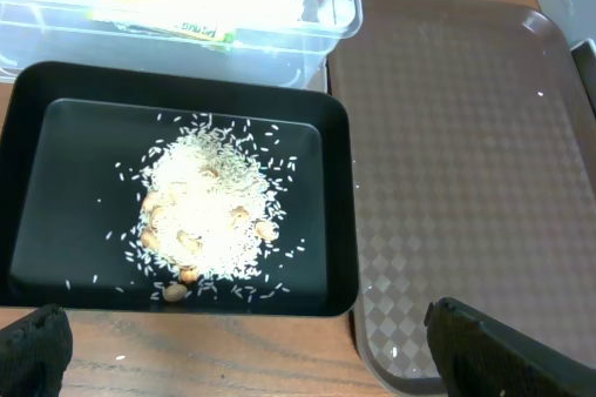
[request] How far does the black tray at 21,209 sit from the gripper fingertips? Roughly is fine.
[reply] 266mm
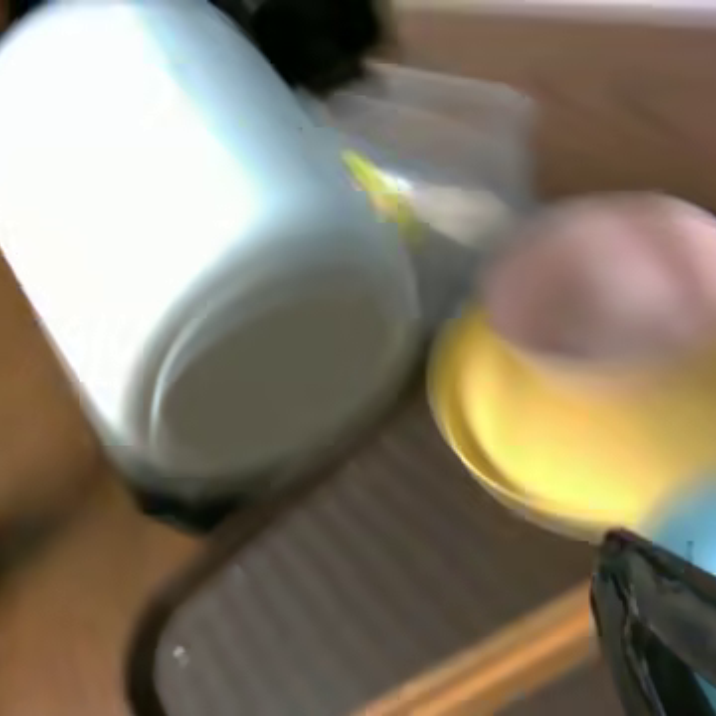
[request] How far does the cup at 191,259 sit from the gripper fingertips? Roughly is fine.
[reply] 52mm
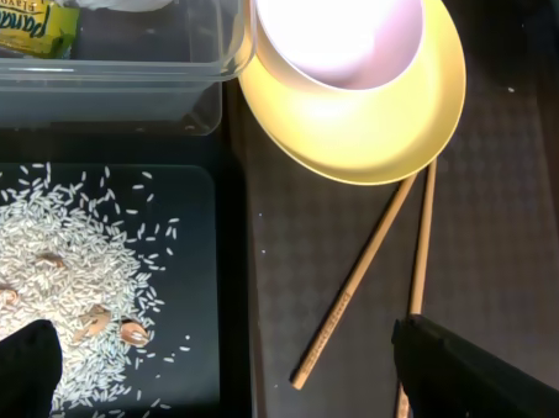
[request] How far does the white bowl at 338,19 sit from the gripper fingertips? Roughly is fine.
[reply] 286mm
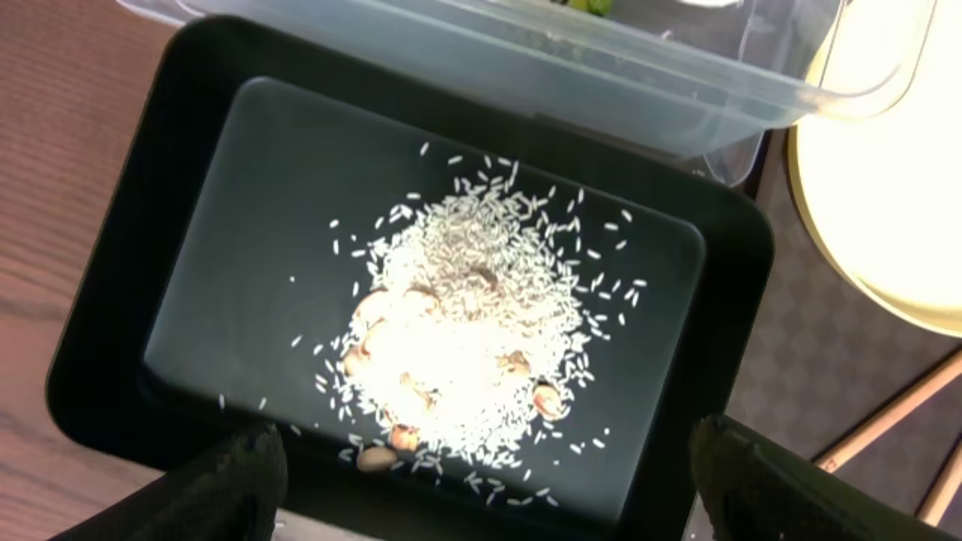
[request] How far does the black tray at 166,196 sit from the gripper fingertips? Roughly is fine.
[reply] 201mm
